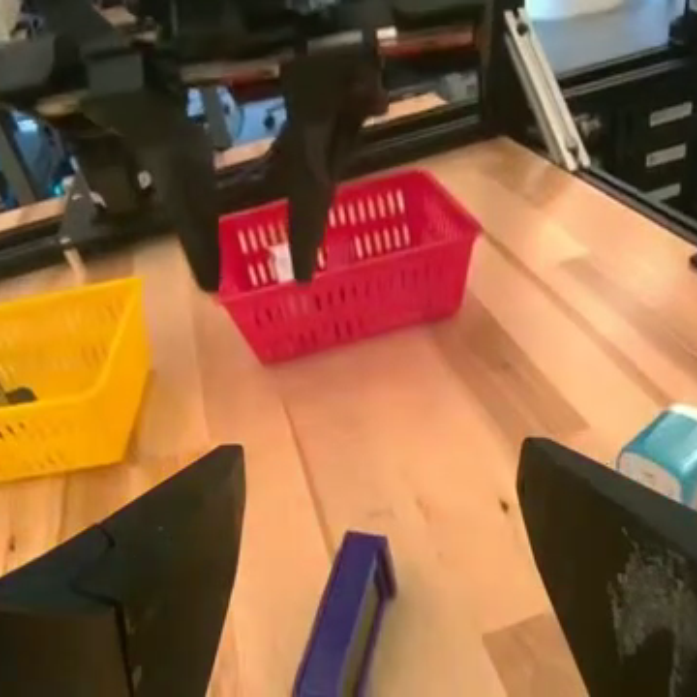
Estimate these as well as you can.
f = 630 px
Query: If I wanted my jaws lined up with the red basket at x=401, y=231, how far would I slide sideways (mm)? A rough figure will do.
Result: 38 millimeters right.
Query: Sideways, where's the yellow basket at x=59, y=341 compared to the fingertips (mm)? A rough figure will do.
Result: 183 millimeters left.
Query: Ignoring left-right and up-down, how far ahead of the fingers along the gripper's pointing direction is the yellow basket at x=59, y=341 (mm)? A rough figure will do.
Result: 277 millimeters.
Query: how far is the red basket at x=401, y=231 in front of gripper along the direction its pointing
Give it in mm. A rough figure will do.
Result: 348 millimeters.
